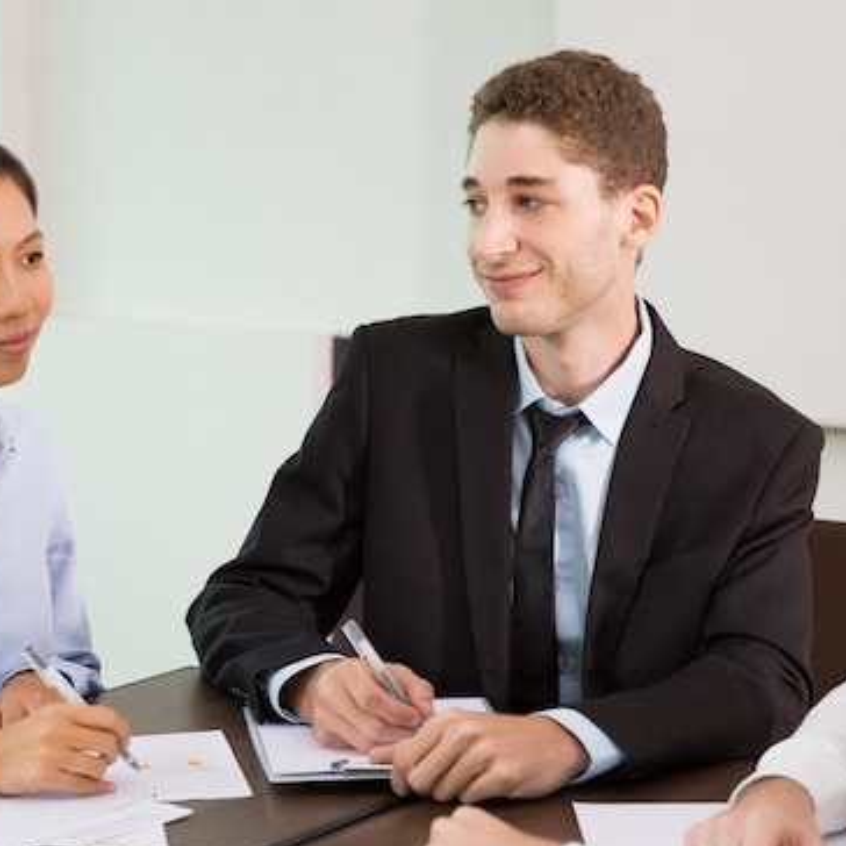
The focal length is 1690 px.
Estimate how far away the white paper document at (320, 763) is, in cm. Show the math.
Endpoints: (246, 723), (492, 710)
True size ~ 25.9 cm
Apparent size = sqrt((492 - 246)**2 + (723 - 710)**2) = 246 px
Depth = focal length * true size / apparent size = 1690 * 25.9 / 246 = 177.9 cm
